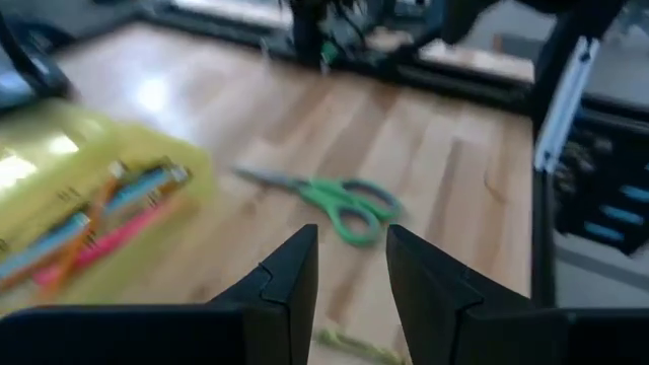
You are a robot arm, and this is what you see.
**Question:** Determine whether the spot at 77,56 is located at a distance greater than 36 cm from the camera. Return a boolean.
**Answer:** true

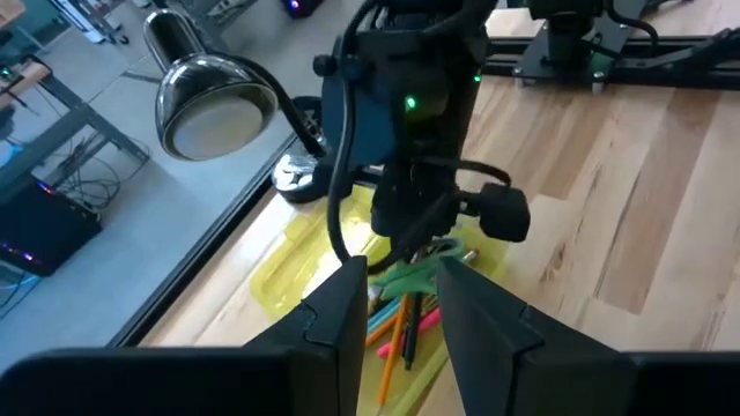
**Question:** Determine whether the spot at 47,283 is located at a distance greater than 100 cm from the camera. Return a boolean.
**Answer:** true

